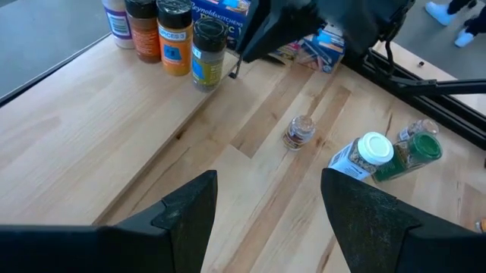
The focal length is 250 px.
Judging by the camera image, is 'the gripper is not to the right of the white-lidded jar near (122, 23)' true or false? false
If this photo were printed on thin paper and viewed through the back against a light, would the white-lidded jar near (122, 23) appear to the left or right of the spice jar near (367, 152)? right
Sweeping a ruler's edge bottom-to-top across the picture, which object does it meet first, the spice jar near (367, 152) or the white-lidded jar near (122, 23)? the spice jar
